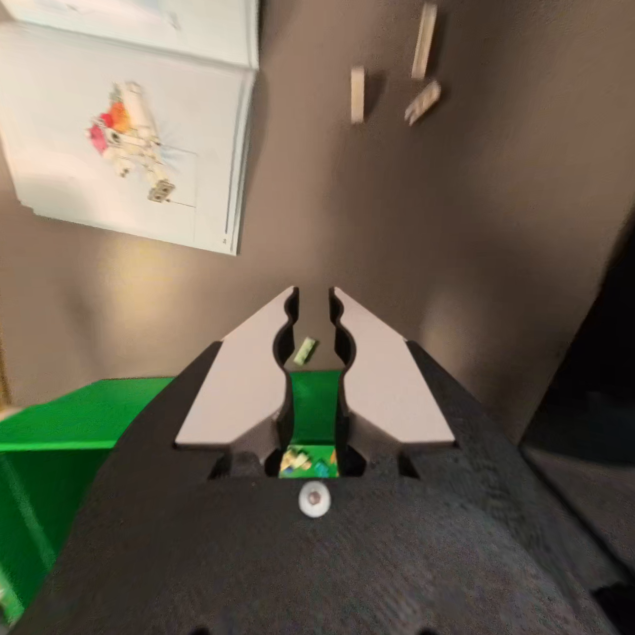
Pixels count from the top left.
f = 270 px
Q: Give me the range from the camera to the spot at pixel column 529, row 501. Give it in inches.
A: 2.1 inches
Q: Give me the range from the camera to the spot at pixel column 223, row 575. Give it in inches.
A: 1.6 inches
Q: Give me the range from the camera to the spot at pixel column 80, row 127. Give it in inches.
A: 7.3 inches
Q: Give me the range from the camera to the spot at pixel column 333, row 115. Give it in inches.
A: 7.3 inches
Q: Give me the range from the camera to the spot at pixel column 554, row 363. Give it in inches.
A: 8.4 inches
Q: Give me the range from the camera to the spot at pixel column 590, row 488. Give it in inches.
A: 32.4 inches
